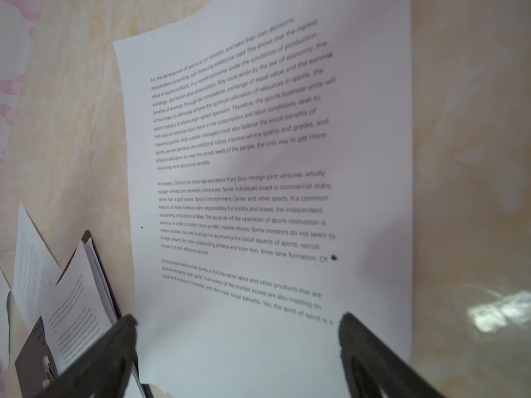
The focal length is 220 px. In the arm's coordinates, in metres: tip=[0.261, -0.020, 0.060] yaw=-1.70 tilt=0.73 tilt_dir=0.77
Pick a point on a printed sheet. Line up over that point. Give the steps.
Printed sheet: pixel (264, 213)
Going straight down, the gripper lands at: (282, 284)
Offset right in the picture ~ -0.012 m
Offset up in the picture ~ 0.041 m
Picture right, in the arm's axes = (cos(yaw), sin(yaw)) = (cos(-1.70), sin(-1.70)) = (-0.129, -0.992)
Picture up, in the arm's axes = (-sin(yaw), cos(yaw)) = (0.992, -0.129)
Move = offset right * picture right + offset up * picture up = -0.012 * (-0.129, -0.992) + 0.041 * (0.992, -0.129) = (0.042, 0.007) m
New position = tip + move = (0.261, -0.020) + (0.042, 0.007) = (0.303, -0.013) m
Distance to move = sqrt(0.042**2 + 0.007**2) = 0.043 m
Already lined up (within 0.02 m)? 0.043 >= 0.02, so no
